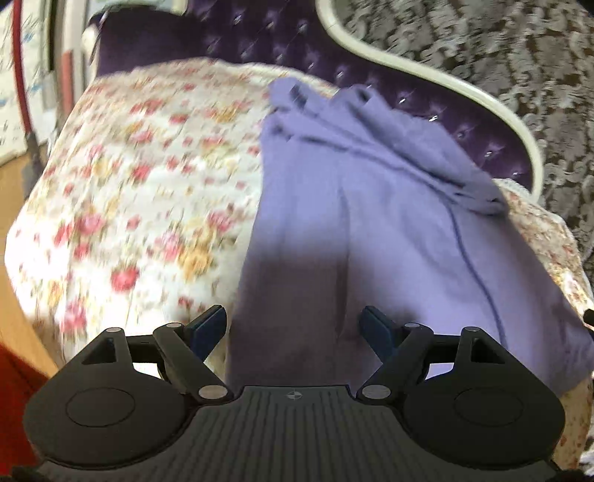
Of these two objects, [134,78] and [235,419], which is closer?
[235,419]

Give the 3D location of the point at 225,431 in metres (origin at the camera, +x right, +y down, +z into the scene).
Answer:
(-0.014, 0.038, 0.048)

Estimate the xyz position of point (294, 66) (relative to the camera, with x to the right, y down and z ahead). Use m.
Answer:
(0.002, -0.524, 0.667)

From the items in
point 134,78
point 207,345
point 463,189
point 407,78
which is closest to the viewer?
point 207,345

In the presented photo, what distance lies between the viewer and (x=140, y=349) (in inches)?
3.31

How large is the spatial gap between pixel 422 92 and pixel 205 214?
672 mm

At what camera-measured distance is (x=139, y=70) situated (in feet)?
1.545

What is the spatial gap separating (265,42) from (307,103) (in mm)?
483

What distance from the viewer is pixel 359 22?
0.562 meters

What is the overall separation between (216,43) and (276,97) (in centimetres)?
49.3

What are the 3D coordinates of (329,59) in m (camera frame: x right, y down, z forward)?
(0.098, -0.531, 0.636)

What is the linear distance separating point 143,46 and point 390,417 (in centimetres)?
77.8

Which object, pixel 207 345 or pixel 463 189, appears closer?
pixel 207 345

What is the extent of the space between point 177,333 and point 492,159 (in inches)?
31.89

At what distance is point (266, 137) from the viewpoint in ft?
0.995

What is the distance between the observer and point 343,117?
34.9 centimetres

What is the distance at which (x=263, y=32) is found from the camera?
0.603 meters

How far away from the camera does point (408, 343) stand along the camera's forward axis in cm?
8.5

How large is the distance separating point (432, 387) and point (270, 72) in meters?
0.806

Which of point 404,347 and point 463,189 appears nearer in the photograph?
point 404,347

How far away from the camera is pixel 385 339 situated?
0.114 m

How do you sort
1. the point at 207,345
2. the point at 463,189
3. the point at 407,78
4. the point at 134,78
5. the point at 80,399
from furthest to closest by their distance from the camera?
the point at 407,78 > the point at 134,78 > the point at 463,189 > the point at 207,345 > the point at 80,399

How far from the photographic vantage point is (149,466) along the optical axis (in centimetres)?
3.5
